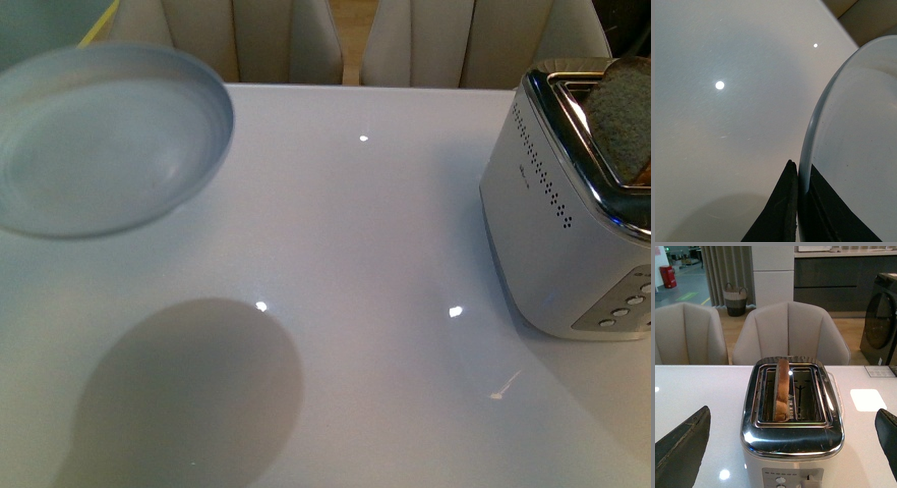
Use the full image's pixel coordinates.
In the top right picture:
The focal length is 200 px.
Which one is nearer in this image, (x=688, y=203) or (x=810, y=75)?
(x=688, y=203)

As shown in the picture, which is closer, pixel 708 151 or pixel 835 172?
pixel 835 172

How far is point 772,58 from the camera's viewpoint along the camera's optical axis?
0.396 metres

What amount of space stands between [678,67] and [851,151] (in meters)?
0.277

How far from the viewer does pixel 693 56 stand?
31.7cm

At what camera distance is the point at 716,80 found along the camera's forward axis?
0.325 metres

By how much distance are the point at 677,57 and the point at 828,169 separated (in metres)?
0.286

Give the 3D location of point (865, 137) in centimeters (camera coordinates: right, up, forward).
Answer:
(6.2, -1.1, 13.8)

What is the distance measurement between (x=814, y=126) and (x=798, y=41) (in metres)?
0.396

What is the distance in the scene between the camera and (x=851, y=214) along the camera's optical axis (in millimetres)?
66

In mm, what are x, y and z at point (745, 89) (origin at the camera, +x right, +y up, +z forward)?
(-51, 54, 348)

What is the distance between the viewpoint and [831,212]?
0.067 m

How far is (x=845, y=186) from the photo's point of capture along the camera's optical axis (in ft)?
0.410

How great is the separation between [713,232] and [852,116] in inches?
9.58

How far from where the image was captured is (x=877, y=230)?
137 millimetres

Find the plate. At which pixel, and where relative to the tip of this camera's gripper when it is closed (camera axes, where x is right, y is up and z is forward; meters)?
[871, 151], offset (0.057, 0.001, 0.039)

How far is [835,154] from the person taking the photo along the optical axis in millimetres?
123

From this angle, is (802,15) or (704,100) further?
(802,15)
